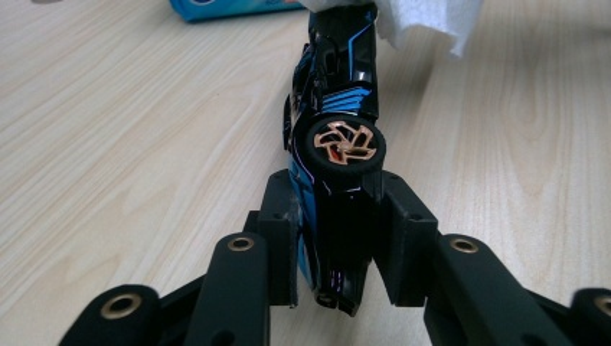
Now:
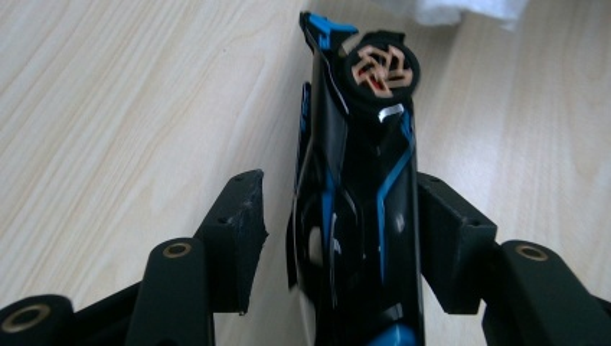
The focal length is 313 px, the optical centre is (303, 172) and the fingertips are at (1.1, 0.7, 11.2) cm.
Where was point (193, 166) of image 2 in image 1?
[171, 176]
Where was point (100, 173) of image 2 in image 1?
[84, 179]
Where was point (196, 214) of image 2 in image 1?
[165, 216]
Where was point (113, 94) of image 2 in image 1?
[116, 121]
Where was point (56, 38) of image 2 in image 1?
[82, 82]
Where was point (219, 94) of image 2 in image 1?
[207, 123]
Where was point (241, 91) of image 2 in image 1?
[226, 122]
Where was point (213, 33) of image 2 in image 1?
[211, 83]
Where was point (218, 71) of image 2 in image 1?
[210, 108]
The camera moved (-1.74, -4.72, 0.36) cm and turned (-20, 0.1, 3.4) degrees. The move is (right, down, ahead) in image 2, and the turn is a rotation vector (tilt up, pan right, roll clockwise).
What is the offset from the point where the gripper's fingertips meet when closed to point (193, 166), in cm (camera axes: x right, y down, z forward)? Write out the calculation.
Same point in image 1: (171, 176)
Lens distortion: small
With the camera's turn undone = (171, 176) rotated by (20, -0.1, -3.4) degrees = (160, 71)
Parallax in y = 71 - 166 = -95 px
Pixels from centre = 71 - 172 = -101 px
Depth = (focal length * move down - pixels from centre * move ahead) / parallax = (313 * (-4.72) - (-101) * 0.36) / (-95) = (-1477.36 - (-36.36)) / (-95) = -1441 / (-95) = 15.2 cm
Right of the camera = (x - centre x) * depth / focal length = (193 - 303) * 15.2 / 313 = -5.3 cm
Down from the camera = (y - centre y) * depth / focal length = (166 - 172) * 15.2 / 313 = -0.3 cm
From the fingertips = (right, down, depth) - fingertips = (-5.3, -0.3, 15.2) - (1.1, 0.7, 11.2) = (-6.4, -1.0, 4.0) cm
Between the fingers? no
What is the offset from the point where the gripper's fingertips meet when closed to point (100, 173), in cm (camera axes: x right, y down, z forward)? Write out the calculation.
Same point in image 1: (84, 179)
Lens distortion: small
With the camera's turn undone = (84, 179) rotated by (20, -0.1, -3.4) degrees = (70, 80)
Parallax in y = 80 - 173 = -93 px
Pixels from centre = 80 - 172 = -92 px
Depth = (focal length * move down - pixels from centre * move ahead) / parallax = (313 * (-4.72) - (-92) * 0.36) / (-93) = (-1477.36 - (-33.12)) / (-93) = -1444.24 / (-93) = 15.5 cm
Right of the camera ≈ -10.2 cm
Down from the camera ≈ 0.1 cm
From the fingertips = (right, down, depth) - fingertips = (-10.2, 0.1, 15.5) - (1.1, 0.7, 11.2) = (-11.3, -0.6, 4.3) cm
Between the fingers? no
